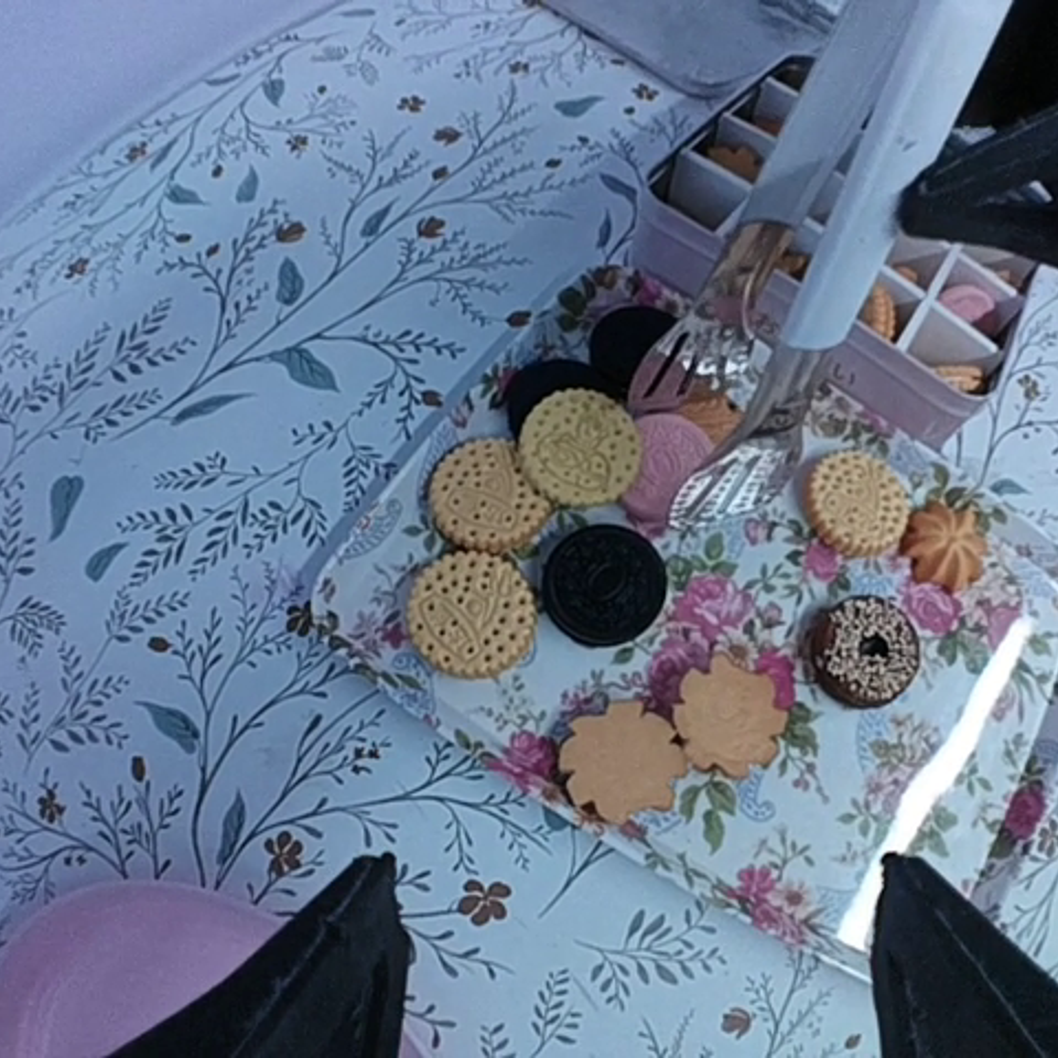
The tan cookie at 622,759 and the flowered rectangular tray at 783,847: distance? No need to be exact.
Approx. 7 centimetres
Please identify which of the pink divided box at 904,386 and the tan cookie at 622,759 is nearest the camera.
The tan cookie
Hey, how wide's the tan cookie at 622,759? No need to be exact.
Approx. 4 centimetres
